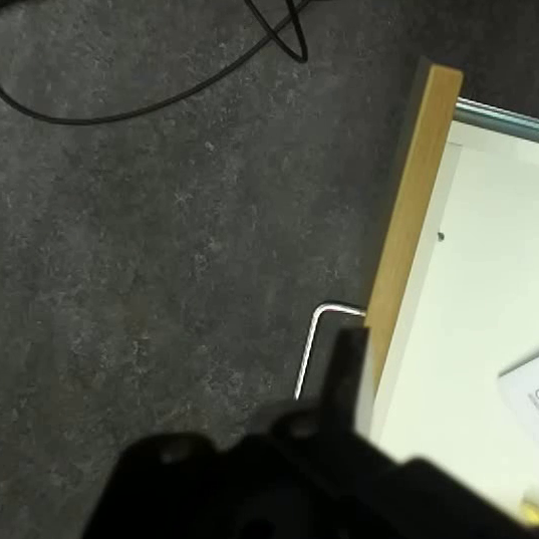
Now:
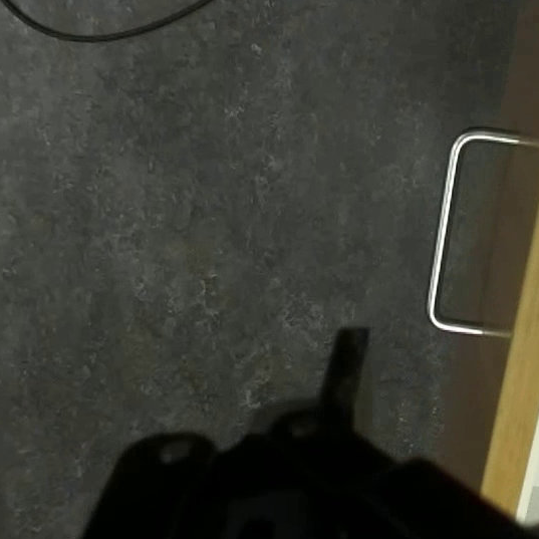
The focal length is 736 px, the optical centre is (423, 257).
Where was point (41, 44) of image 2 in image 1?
[17, 121]
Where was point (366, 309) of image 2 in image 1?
[283, 380]
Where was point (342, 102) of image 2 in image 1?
[280, 199]
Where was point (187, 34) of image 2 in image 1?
[149, 127]
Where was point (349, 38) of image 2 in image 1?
[292, 147]
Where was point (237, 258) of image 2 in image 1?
[171, 324]
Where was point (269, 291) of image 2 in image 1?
[196, 356]
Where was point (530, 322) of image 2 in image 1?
hidden
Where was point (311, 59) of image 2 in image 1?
[257, 160]
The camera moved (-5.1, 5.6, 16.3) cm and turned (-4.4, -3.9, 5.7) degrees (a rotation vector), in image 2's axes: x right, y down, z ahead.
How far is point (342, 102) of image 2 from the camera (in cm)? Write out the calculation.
Same point in image 1: (280, 199)
Lens distortion: small
Corrected for the turn = (280, 199) rotated by (4.4, 3.9, -5.7) degrees = (323, 155)
Parallax in y = 155 - 102 = 53 px
Pixels from centre = 155 - 257 = -102 px
Depth = (focal length * move down - pixels from centre * move ahead) / parallax = (736 * 5.6 - (-102) * 16.3) / 53 = (4121.6 - (-1662.6)) / 53 = 5784.2 / 53 = 109.1 cm
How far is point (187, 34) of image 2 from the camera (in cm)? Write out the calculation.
Same point in image 1: (149, 127)
Lens distortion: small
Corrected for the turn = (149, 127) rotated by (4.4, 3.9, -5.7) degrees = (187, 97)
Parallax in y = 97 - 34 = 63 px
Pixels from centre = 97 - 257 = -160 px
Depth = (focal length * move down - pixels from centre * move ahead) / parallax = (736 * 5.6 - (-160) * 16.3) / 63 = (4121.6 - (-2608)) / 63 = 6729.6 / 63 = 106.8 cm
